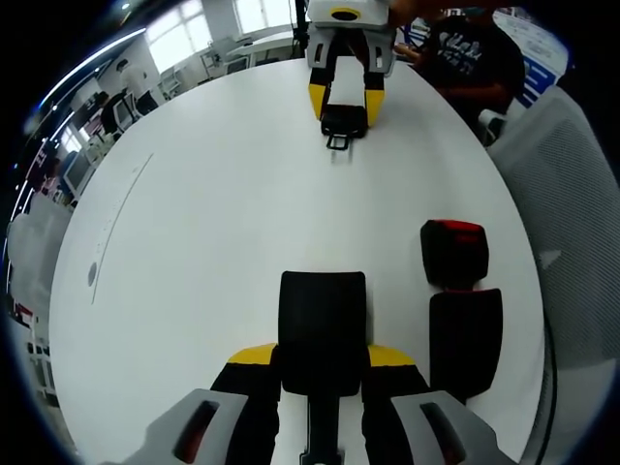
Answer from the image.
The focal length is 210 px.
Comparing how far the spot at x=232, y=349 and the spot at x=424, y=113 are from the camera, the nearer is the spot at x=232, y=349.
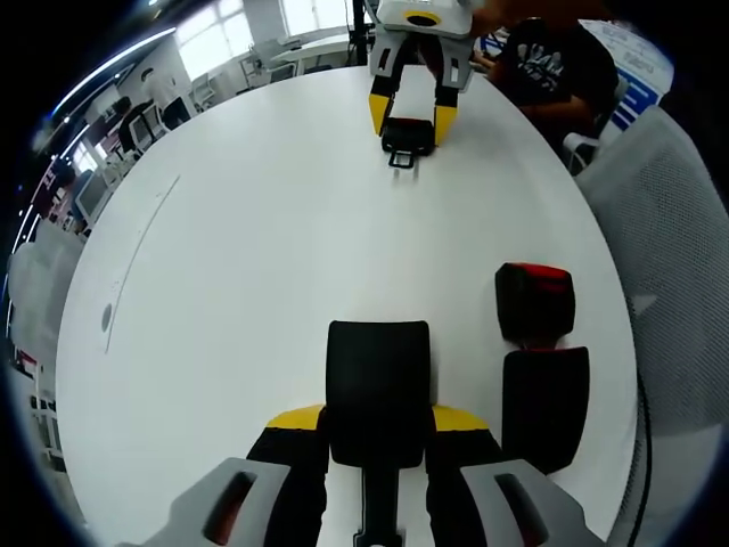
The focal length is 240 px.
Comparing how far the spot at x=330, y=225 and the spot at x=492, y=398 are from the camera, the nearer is the spot at x=492, y=398.
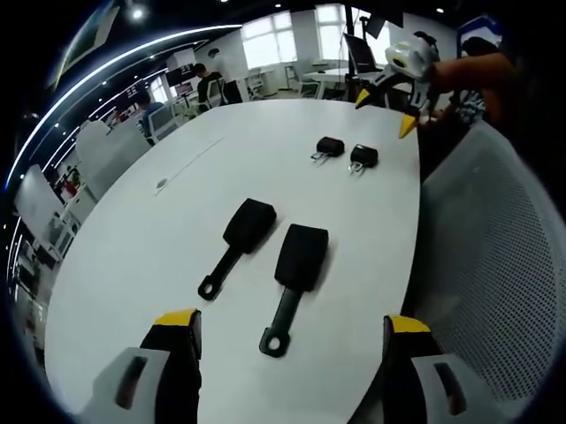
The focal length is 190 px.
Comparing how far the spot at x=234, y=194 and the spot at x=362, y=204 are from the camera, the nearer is the spot at x=362, y=204.
